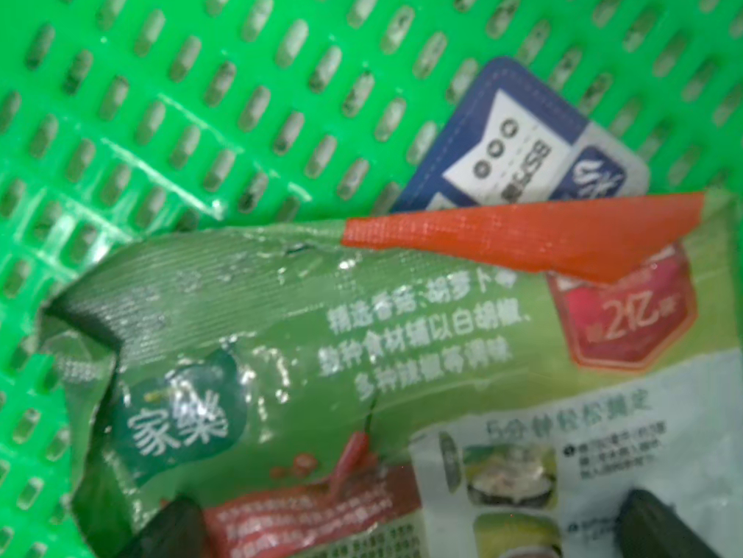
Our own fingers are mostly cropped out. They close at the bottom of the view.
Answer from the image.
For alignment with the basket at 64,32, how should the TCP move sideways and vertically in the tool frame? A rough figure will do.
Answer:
Left: 0.06 m and up: 0.08 m.
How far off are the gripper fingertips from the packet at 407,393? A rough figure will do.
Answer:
Around 0.03 m.
